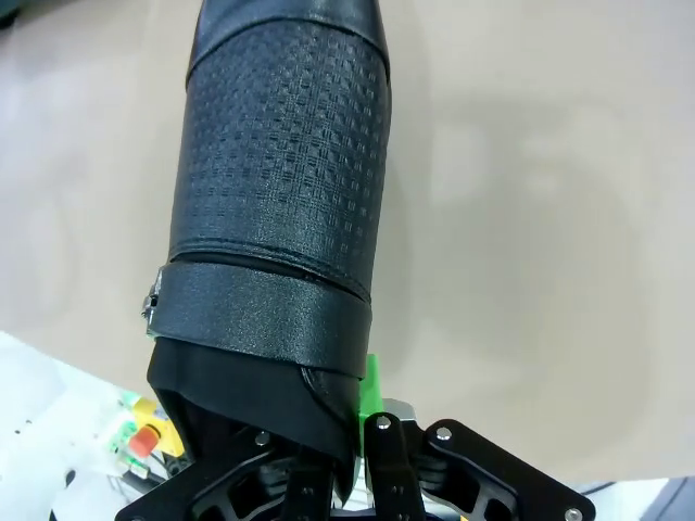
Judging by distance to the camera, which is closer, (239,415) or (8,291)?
(239,415)

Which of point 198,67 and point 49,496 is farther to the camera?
point 49,496

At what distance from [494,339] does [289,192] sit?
20.9cm

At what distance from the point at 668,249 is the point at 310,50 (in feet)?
0.853

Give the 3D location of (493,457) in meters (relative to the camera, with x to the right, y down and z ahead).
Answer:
(0.036, 0.047, 0.086)

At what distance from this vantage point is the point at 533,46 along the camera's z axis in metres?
0.193

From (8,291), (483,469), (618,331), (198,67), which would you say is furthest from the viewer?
(8,291)

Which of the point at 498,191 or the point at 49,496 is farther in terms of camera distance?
the point at 49,496

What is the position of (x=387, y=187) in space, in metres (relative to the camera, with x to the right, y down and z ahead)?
(0.025, -0.051, 0.242)

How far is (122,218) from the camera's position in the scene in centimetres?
29.7

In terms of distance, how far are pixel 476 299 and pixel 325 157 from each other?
0.600 feet

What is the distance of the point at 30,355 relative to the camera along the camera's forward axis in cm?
49.4

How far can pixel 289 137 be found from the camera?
0.099 m

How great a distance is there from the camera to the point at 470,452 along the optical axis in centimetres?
8.9

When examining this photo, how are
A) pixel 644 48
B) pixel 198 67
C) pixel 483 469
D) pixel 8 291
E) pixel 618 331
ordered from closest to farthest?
pixel 483 469
pixel 198 67
pixel 644 48
pixel 618 331
pixel 8 291

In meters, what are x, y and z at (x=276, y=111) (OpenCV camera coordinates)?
(-0.019, -0.042, 0.099)

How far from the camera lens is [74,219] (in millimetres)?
311

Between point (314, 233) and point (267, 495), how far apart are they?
0.071 meters

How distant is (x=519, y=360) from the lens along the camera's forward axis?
0.847ft

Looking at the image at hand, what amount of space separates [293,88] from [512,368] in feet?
0.794

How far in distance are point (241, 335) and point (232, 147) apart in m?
0.050

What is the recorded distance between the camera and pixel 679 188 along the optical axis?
7.63 inches

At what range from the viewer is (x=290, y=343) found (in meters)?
0.092
